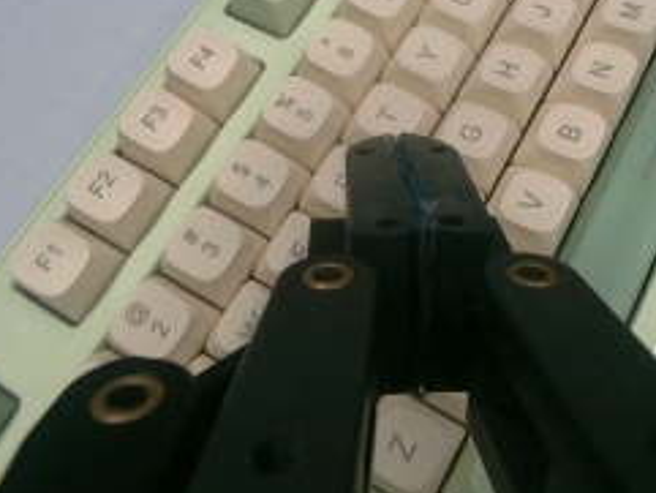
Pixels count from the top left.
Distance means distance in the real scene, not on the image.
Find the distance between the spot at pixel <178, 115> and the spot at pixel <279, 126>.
around 0.024 m
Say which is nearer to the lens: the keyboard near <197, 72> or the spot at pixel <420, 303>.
the spot at pixel <420, 303>
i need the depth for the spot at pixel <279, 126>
around 0.134 m
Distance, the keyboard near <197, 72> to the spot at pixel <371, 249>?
around 0.079 m
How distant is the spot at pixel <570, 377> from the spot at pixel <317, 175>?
around 0.082 m
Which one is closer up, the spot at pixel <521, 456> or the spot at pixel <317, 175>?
the spot at pixel <521, 456>
